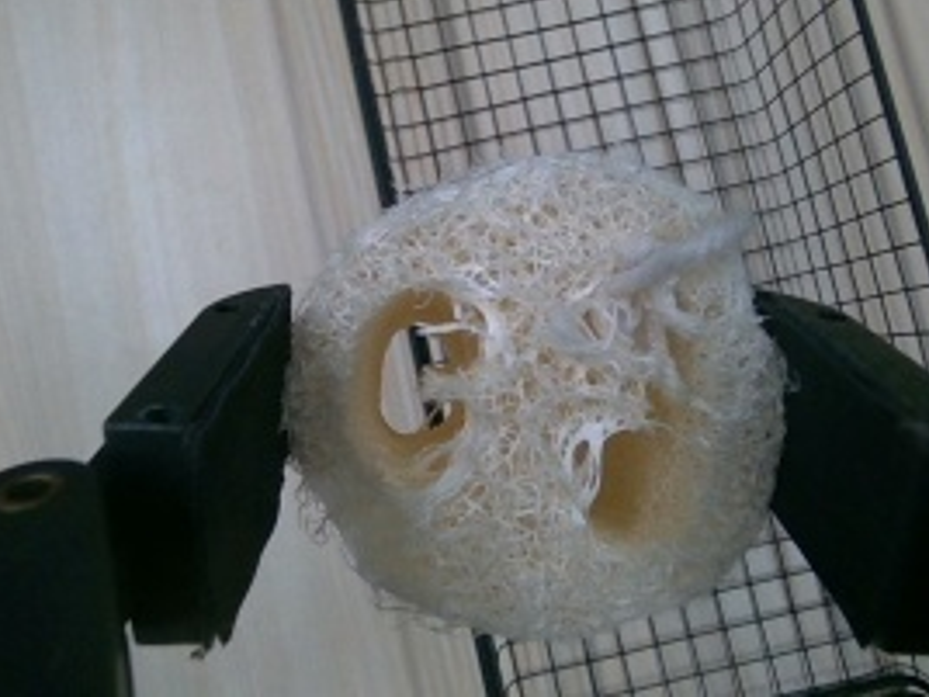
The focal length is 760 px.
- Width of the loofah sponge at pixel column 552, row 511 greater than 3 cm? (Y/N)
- Y
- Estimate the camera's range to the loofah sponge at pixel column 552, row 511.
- About 3 in
